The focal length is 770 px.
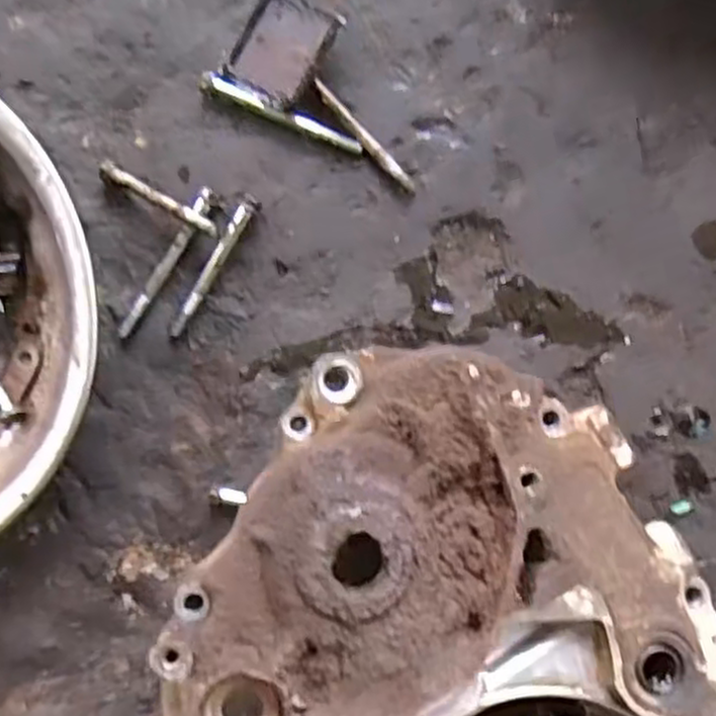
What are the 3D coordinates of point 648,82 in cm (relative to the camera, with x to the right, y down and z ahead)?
(11.8, -11.2, 31.2)

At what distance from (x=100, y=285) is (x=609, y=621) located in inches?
9.18

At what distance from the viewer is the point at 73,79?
322 mm

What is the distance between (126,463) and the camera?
1.078 feet

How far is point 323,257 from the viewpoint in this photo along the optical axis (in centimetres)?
32.0

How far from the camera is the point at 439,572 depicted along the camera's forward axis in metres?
0.242

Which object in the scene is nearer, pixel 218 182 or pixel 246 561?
pixel 246 561

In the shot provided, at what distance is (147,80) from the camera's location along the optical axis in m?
0.321

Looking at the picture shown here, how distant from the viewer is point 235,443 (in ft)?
1.072

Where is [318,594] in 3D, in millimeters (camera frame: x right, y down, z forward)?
(-12, 72, 234)

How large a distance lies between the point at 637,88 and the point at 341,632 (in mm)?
239

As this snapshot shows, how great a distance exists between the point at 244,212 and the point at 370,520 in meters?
0.139

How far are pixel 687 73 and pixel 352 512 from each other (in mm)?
225

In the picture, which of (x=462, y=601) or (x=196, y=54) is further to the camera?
(x=196, y=54)

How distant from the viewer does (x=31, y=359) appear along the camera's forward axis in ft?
1.063

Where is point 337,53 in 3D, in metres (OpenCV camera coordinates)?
(-0.008, -0.124, 0.312)

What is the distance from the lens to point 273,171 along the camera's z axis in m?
0.317

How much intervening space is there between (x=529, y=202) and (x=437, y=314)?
5.9 centimetres

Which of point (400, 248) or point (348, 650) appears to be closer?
point (348, 650)

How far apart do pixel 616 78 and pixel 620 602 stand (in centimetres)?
20.4

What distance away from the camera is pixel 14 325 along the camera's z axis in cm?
32.2
